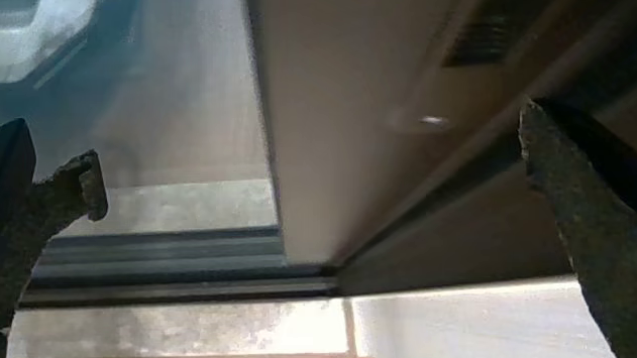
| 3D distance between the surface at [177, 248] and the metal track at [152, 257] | 4.8 centimetres. |
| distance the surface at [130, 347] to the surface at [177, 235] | 22.5 centimetres. |
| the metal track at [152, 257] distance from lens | 118.8 centimetres. |
